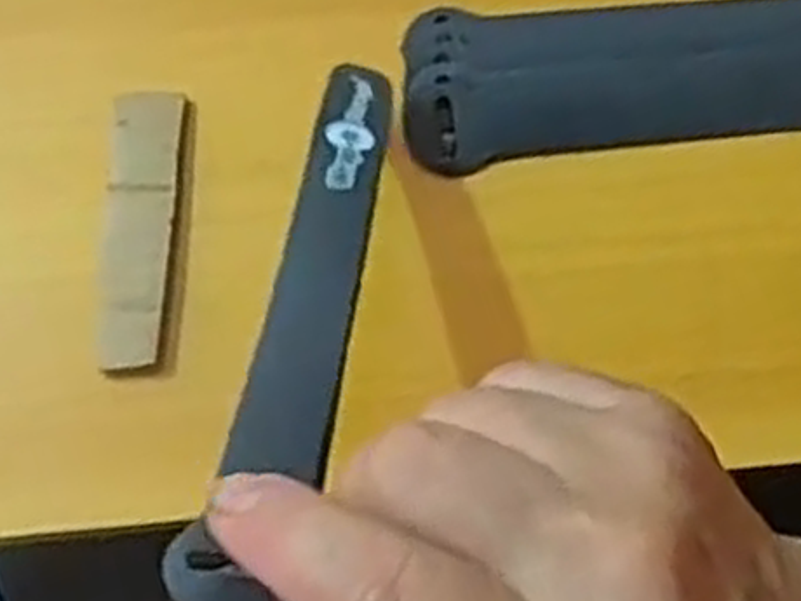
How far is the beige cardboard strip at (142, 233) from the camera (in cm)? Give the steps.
Edge pixels: (153, 92), (126, 374)
Physical size ≈ 8.3 cm
Size in the image = √((153 − 126)² + (374 − 92)²) = 283 px
Focal length ≈ 1300 px
Distance = focal length × physical size / size in the image = 1300 × 8.3 / 283 = 38.1 cm
